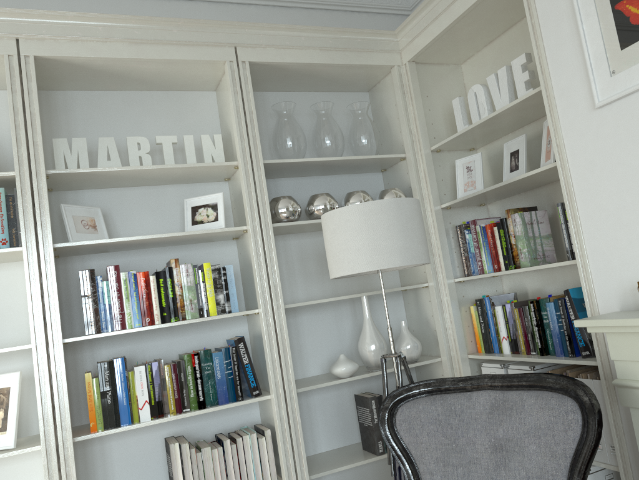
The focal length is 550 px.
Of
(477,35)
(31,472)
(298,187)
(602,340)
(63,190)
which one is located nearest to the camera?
(602,340)

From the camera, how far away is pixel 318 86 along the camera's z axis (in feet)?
10.7

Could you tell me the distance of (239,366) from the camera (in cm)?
268

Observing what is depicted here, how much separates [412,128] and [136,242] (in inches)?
63.0

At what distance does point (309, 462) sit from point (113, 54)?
7.26ft

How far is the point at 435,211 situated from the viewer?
301 centimetres

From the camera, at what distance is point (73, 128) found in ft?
9.17

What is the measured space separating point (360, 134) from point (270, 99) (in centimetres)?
57

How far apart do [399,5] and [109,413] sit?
297 cm

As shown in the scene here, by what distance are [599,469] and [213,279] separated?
1.85 m

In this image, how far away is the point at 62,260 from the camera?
2680 mm

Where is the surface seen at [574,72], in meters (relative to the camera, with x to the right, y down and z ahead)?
(0.97, -0.63, 2.10)

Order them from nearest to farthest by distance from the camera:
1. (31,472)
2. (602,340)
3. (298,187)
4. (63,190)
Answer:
(602,340)
(31,472)
(63,190)
(298,187)

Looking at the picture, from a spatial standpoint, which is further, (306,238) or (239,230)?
(306,238)

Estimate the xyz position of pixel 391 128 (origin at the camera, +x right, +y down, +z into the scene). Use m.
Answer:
(0.43, -0.66, 3.27)

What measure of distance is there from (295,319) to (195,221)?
80 cm

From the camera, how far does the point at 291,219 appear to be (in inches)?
110

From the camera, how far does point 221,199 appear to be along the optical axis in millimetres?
2729

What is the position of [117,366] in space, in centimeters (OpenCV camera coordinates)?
(-88, 55, 242)

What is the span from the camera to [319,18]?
11.3ft

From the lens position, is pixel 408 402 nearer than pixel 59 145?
Yes

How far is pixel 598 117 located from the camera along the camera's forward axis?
2019 millimetres

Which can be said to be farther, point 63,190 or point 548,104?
point 63,190
